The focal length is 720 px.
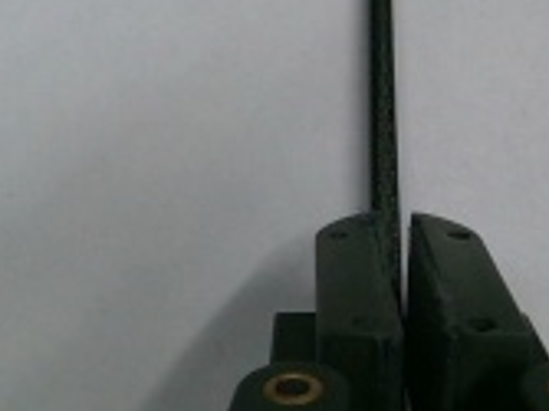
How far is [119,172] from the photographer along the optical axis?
12.6cm

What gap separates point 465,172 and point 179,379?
0.062 m

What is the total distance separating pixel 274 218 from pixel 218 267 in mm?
13

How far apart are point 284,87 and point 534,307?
60 mm

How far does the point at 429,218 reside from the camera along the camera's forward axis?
0.096 m

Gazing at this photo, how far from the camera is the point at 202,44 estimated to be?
138mm

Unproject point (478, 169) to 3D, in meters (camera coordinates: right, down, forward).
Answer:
(0.038, -0.007, 0.129)

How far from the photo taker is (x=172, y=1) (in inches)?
5.59

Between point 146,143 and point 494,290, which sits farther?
point 146,143

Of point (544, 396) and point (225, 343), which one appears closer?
point (544, 396)

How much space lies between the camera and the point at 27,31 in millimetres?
137

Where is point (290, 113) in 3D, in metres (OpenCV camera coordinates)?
(0.003, -0.017, 0.132)

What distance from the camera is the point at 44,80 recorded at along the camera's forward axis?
0.436 ft

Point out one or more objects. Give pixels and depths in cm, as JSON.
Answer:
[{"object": "thin black chopstick", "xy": [379, 34], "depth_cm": 13.8}]

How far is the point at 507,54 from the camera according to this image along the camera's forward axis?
14.1cm

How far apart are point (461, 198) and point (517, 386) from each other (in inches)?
2.52

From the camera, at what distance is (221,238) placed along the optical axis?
0.397ft

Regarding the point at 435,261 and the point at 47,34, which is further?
the point at 47,34
